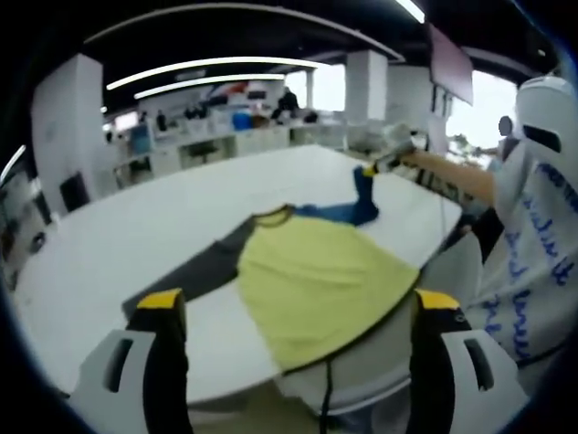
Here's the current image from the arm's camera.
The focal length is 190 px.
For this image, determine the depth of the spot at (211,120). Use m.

2.21

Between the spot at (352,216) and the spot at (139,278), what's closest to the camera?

spot at (139,278)

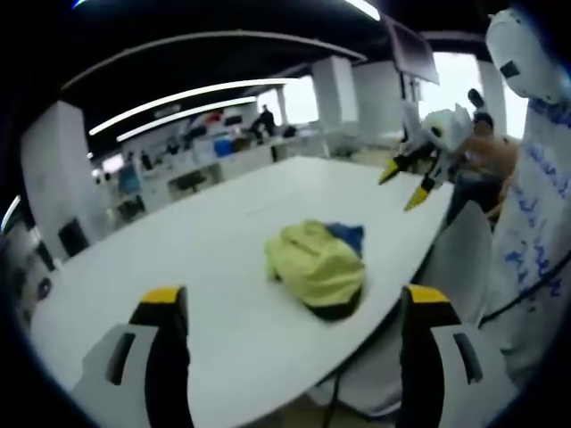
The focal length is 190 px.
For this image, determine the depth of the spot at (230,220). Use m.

0.71

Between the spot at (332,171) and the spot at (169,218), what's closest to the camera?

spot at (169,218)

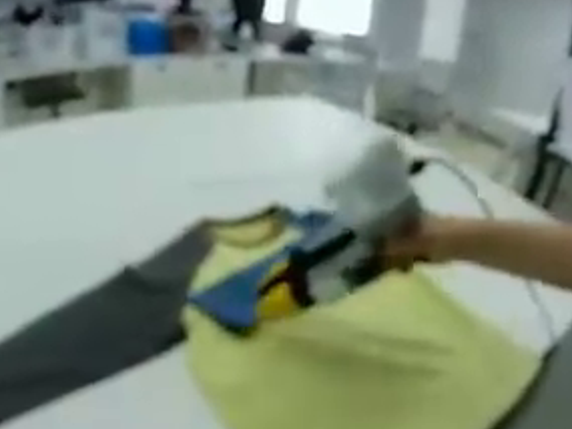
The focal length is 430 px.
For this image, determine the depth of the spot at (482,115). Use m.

4.65

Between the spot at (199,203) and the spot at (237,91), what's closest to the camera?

spot at (199,203)

